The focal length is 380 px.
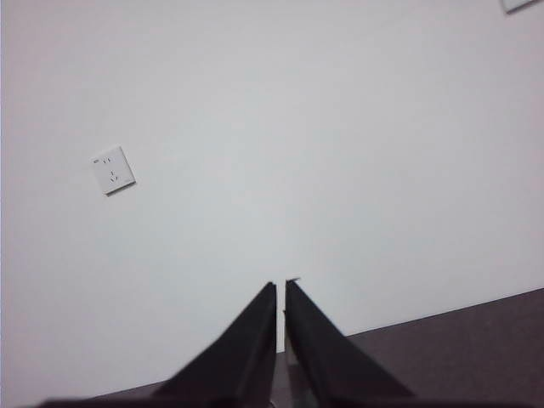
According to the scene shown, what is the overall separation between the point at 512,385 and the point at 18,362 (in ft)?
3.851

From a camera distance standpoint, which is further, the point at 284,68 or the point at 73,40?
the point at 73,40

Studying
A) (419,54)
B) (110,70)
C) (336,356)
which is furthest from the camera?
(110,70)

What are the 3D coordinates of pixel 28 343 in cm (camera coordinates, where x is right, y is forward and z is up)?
(-67.1, 102.9, -37.8)

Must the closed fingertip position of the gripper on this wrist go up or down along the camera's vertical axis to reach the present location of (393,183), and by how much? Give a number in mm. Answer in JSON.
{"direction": "up", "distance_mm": 68}

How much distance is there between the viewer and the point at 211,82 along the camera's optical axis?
80.4 centimetres

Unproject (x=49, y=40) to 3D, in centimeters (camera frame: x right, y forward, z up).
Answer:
(-52.4, 87.9, 37.3)

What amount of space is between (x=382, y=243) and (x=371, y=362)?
714mm

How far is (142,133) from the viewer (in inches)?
33.81

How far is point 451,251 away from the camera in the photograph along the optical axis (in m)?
0.729

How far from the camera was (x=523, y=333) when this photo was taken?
585 mm

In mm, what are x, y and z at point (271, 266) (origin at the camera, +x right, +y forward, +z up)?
(-15, 837, -139)

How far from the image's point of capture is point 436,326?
27.62 inches

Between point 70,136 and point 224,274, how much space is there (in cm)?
48.6

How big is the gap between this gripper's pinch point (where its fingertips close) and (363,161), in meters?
0.657

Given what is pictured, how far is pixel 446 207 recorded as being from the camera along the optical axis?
0.719 meters

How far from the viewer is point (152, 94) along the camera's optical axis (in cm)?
84.0

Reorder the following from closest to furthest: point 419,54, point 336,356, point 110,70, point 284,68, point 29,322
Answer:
point 336,356 → point 419,54 → point 284,68 → point 110,70 → point 29,322

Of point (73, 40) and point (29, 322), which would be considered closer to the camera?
point (73, 40)

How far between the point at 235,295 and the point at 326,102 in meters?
0.466

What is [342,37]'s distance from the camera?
0.725m

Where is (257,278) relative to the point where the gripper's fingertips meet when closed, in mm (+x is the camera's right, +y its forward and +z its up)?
(-49, 725, -138)

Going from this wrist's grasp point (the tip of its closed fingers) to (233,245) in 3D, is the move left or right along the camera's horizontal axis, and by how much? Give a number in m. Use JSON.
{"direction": "left", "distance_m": 0.102}

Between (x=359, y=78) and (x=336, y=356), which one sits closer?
(x=336, y=356)

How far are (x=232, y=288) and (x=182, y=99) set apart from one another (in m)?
0.430

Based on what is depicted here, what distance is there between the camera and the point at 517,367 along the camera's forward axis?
0.518 meters

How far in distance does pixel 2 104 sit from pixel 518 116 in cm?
111.8
